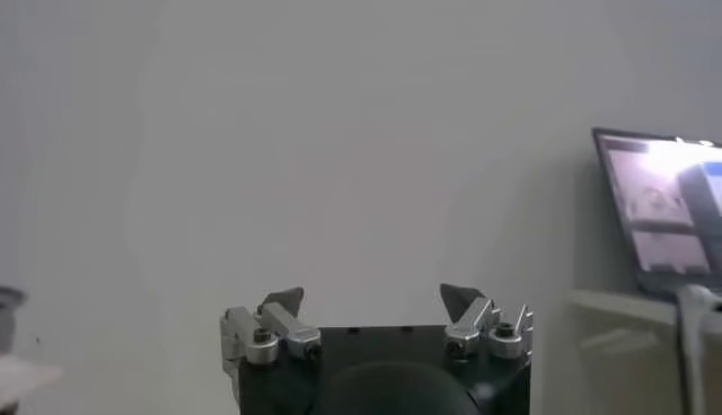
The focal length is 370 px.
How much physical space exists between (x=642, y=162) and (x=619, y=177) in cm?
5.8

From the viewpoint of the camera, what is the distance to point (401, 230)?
55.2cm

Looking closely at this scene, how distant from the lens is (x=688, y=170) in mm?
593

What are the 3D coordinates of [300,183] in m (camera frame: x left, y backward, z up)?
(0.090, -0.532, 0.044)

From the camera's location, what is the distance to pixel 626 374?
586mm

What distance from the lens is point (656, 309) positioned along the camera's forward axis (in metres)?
0.411

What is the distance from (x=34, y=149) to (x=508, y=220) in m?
0.671

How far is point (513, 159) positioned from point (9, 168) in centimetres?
70.6

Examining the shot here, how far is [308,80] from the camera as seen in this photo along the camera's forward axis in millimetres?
539

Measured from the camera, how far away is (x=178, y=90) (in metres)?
0.509

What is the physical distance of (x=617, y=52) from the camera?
0.610 metres

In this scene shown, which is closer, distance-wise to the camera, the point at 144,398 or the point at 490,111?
the point at 144,398

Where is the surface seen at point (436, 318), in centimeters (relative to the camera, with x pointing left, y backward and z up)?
(-10.7, -54.9, -15.5)

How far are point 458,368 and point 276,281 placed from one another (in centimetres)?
41.4

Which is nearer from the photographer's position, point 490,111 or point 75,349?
point 75,349

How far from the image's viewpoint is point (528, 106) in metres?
0.597

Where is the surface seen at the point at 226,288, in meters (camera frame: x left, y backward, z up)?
(0.187, -0.505, -0.101)

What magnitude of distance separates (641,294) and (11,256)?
32.37 inches

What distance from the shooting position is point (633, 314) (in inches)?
17.27

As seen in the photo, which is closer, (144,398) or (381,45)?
(144,398)

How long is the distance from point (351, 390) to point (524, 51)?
629 millimetres
